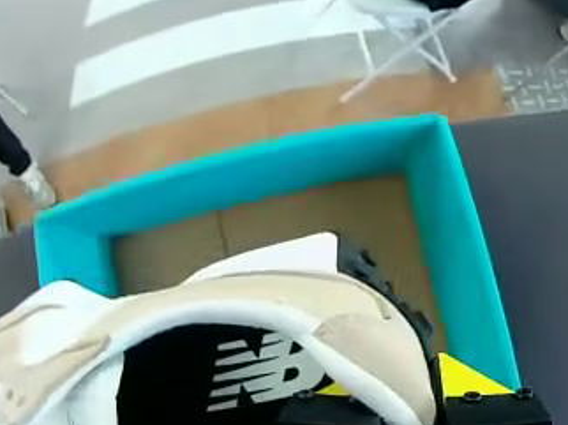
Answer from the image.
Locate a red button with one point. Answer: no red button visible
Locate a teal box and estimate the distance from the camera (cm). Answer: [251, 166], 30 cm
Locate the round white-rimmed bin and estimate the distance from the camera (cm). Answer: no round white-rimmed bin visible
